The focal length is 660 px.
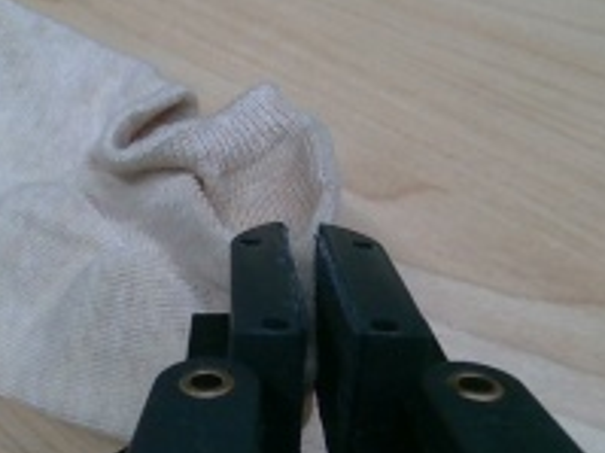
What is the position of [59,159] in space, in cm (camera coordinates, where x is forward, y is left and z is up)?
(14.3, 5.4, 1.5)

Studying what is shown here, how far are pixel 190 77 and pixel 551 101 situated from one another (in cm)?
10.0

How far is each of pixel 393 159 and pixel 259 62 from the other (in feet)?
0.169

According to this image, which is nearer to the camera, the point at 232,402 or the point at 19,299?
the point at 232,402

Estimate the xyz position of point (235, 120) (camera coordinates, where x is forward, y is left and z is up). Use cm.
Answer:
(13.9, 1.4, 2.2)

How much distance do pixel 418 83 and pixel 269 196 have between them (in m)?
0.080

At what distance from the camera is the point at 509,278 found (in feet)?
0.501

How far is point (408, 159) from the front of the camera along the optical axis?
0.173 metres

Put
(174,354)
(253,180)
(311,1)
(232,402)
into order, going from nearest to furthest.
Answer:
(232,402) < (174,354) < (253,180) < (311,1)

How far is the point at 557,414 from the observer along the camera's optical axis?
0.133 metres

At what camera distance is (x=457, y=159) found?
0.174 meters

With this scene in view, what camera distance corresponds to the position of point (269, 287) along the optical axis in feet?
0.282

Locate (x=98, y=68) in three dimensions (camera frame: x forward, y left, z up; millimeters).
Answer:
(162, 51, 39)

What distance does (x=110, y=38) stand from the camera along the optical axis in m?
0.199

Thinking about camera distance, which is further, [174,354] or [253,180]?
[253,180]

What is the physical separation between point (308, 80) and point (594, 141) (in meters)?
0.077

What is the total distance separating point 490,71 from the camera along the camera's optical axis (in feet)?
0.641

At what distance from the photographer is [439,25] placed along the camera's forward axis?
0.680ft

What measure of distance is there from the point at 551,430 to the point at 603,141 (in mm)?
133

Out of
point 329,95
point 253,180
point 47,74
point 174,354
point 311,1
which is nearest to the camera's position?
point 174,354

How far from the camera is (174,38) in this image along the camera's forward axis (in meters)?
0.200

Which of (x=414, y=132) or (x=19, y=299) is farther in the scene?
(x=414, y=132)
